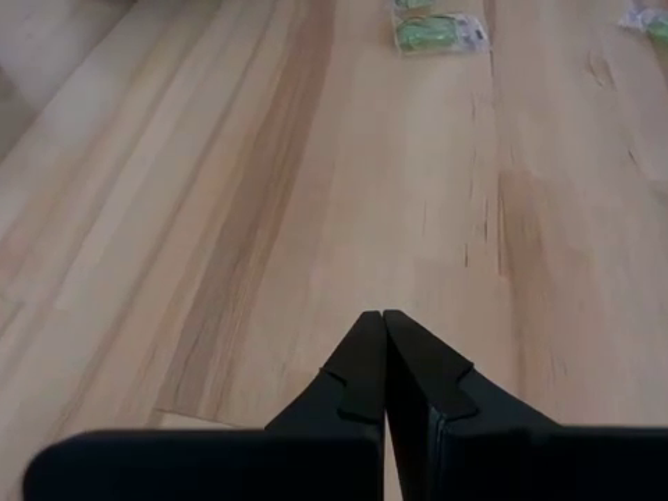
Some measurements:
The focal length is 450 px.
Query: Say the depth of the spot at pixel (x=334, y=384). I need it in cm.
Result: About 6.9 cm
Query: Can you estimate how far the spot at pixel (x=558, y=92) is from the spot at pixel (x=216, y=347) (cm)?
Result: About 28.4 cm
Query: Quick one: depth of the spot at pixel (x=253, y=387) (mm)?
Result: About 173 mm
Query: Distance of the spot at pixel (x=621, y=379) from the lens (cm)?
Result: About 19.3 cm
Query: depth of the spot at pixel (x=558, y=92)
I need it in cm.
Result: About 31.1 cm
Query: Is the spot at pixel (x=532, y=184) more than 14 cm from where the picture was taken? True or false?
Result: True
